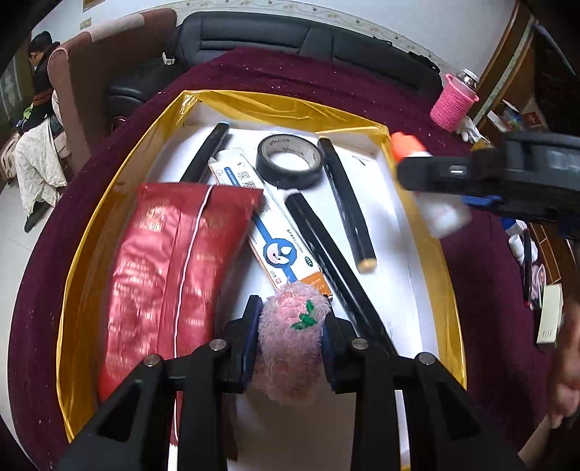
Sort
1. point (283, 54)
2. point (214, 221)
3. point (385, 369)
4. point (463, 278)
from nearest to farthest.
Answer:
point (385, 369) → point (214, 221) → point (463, 278) → point (283, 54)

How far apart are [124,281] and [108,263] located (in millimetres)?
34

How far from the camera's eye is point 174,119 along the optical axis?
16.5 centimetres

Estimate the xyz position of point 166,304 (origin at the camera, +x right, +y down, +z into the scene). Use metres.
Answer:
(-0.058, 0.029, 0.091)

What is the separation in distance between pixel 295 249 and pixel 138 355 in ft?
0.350

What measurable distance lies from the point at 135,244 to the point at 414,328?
193 mm

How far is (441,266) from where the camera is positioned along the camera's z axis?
5.08 inches

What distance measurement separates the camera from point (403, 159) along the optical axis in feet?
0.332

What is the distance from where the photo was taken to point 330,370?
0.073 metres

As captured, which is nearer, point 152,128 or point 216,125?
point 152,128

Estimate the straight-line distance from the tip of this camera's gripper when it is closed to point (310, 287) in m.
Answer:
0.024

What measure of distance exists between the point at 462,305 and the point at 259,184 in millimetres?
219

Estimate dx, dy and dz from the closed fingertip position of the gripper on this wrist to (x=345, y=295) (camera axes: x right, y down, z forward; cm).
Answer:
(3.5, -0.2, 0.2)

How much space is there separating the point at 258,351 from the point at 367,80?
24.29 inches

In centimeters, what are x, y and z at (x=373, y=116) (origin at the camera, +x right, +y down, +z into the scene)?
(14.1, -21.4, 31.2)

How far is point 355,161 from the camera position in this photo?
22.1cm

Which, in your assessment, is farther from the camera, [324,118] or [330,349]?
[324,118]

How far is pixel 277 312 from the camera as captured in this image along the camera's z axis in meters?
0.100

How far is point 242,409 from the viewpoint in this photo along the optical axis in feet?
0.314

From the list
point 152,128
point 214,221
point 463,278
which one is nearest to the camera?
point 214,221

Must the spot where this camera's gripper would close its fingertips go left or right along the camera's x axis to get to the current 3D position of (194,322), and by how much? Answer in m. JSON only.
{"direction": "left", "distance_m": 0.043}

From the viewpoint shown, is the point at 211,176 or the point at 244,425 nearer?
the point at 244,425

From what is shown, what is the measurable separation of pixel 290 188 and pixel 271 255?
0.238ft

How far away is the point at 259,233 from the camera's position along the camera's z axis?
13.3 cm

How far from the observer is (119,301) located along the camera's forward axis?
0.274ft

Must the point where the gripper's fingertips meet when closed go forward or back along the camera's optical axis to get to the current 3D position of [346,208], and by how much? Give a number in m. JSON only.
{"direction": "forward", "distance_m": 0.039}

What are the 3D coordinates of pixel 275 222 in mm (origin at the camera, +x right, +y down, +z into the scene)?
(-9, -13, 140)
